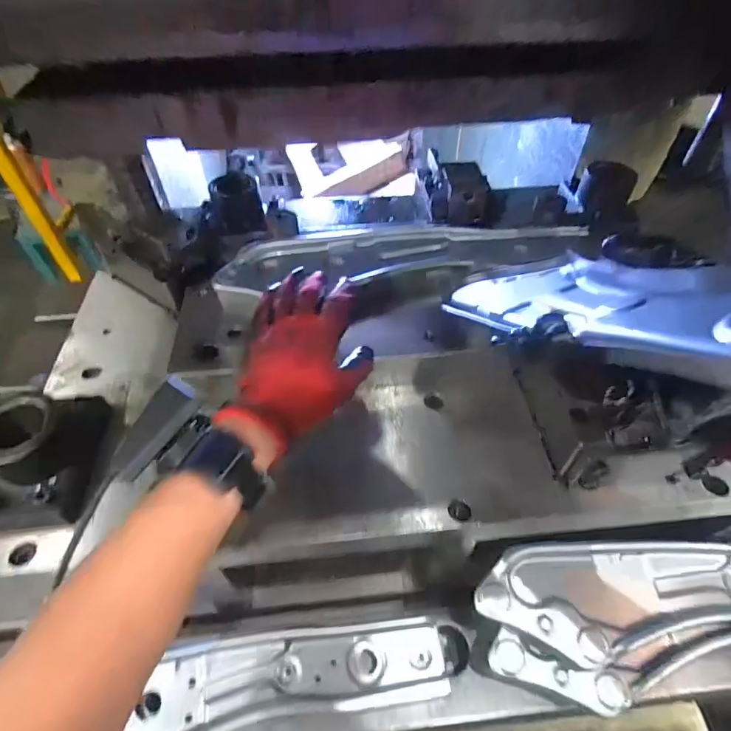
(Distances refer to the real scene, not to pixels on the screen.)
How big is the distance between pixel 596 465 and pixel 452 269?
0.249 meters

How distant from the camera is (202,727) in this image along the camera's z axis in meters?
0.447

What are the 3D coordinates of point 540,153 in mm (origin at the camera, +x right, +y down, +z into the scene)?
(392, -474, 1007)

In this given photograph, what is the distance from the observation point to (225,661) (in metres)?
0.484

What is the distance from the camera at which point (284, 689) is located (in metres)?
0.470

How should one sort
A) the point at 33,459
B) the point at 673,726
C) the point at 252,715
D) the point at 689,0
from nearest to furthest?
1. the point at 689,0
2. the point at 33,459
3. the point at 252,715
4. the point at 673,726

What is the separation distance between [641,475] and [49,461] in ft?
1.776

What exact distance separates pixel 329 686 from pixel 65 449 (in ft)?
1.173

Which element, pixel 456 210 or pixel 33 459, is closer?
pixel 33 459

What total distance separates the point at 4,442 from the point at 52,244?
827 mm

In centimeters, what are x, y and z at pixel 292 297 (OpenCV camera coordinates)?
(-6.5, -5.9, 39.6)

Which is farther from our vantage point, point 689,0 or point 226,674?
point 226,674

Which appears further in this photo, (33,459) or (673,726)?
(673,726)

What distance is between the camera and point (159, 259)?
0.527 meters

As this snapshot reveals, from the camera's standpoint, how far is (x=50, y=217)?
1.000m

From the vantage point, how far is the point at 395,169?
109.3 centimetres

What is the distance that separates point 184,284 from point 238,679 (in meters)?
0.433

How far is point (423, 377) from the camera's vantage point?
497 millimetres

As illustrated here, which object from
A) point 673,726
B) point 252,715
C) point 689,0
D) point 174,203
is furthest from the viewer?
point 174,203

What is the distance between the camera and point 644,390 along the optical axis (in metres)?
0.234

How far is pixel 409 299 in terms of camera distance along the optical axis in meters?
0.527

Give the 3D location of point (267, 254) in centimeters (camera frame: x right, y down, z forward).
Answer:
(-11.3, -12.9, 52.2)

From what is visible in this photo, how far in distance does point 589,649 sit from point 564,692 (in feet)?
0.161
